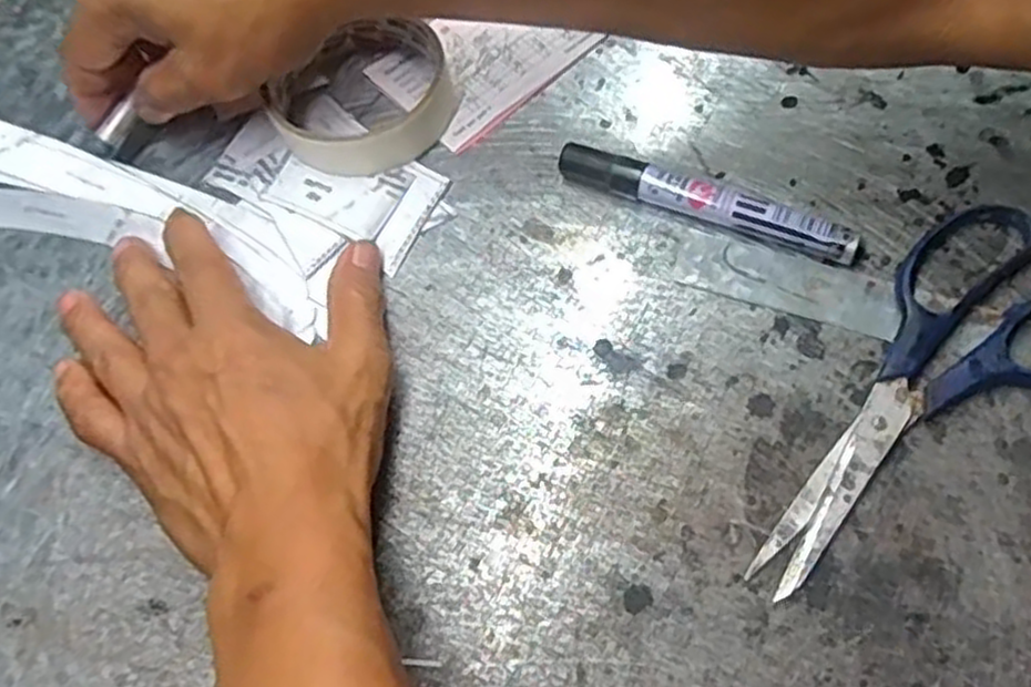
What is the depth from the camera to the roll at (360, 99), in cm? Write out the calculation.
Opposite edges: (265, 99), (456, 99)
Real size across the view ≈ 9.0 cm
Size in the image = 456 - 265 = 191 px
Focal length ≈ 820 px
Distance from the camera = focal length * real size / size in the image = 820 * 9.0 / 191 = 38.6 cm
